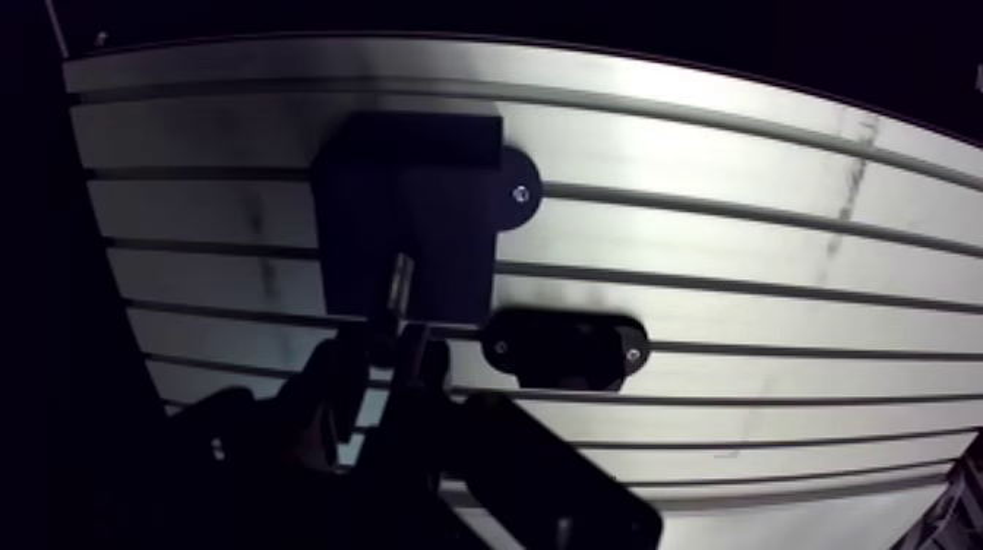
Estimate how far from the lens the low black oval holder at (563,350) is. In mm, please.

330 mm

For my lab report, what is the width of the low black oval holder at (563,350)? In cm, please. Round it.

5 cm

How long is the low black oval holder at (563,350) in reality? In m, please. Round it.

0.10 m

